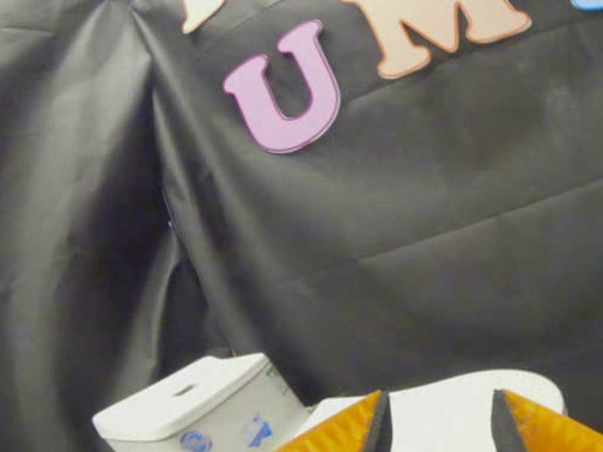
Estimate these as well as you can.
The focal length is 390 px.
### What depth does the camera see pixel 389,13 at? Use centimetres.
70.1 centimetres.

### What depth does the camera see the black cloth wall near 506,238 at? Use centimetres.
60.7 centimetres.

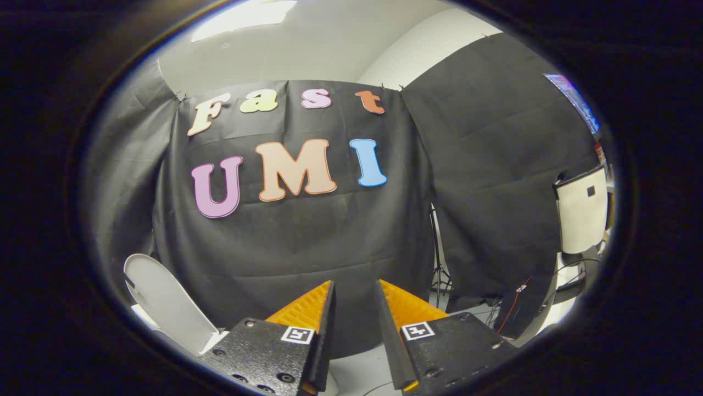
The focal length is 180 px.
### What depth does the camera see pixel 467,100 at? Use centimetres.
61.3 centimetres.

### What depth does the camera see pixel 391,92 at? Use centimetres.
113.3 centimetres.

